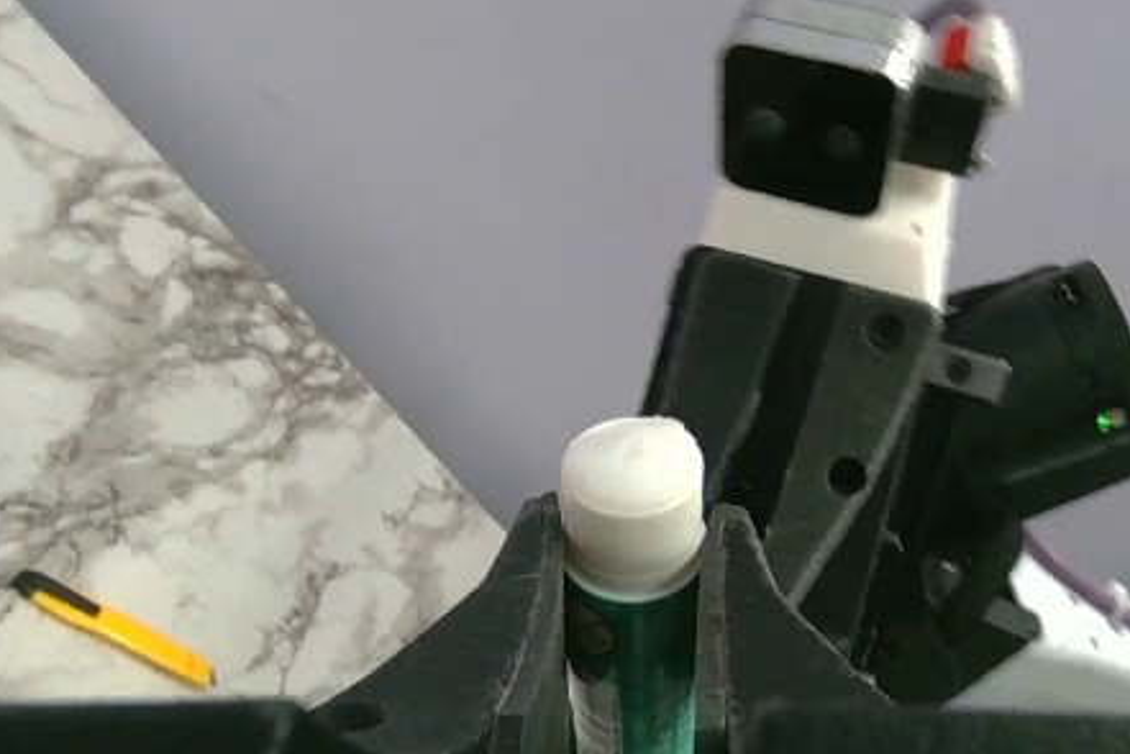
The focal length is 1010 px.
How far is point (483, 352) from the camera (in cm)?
77.0
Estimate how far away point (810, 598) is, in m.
0.221
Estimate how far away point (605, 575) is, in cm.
12.2
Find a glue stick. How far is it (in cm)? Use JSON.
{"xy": [629, 478], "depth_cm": 11.8}
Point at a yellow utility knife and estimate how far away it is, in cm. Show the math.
Location: (44, 591)
Edge pixels: (17, 577), (214, 676)
Size in the image = sqrt((214 - 17)^2 + (676 - 577)^2) = 220 px
Physical size ≈ 10.4 cm
Depth = focal length * physical size / size in the image = 1010 * 10.4 / 220 = 47.7 cm
